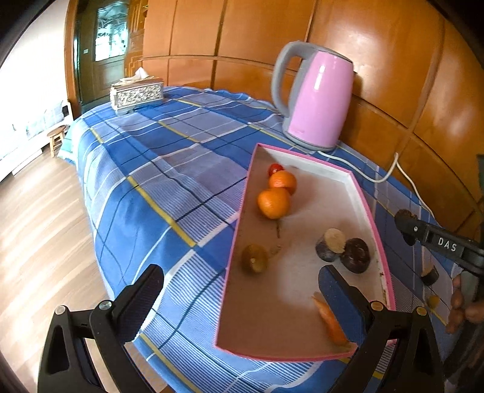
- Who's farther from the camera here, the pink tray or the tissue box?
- The tissue box.
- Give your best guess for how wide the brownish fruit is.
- 25 mm.
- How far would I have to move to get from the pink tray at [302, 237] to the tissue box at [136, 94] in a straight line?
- 588 mm.
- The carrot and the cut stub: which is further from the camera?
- The cut stub.
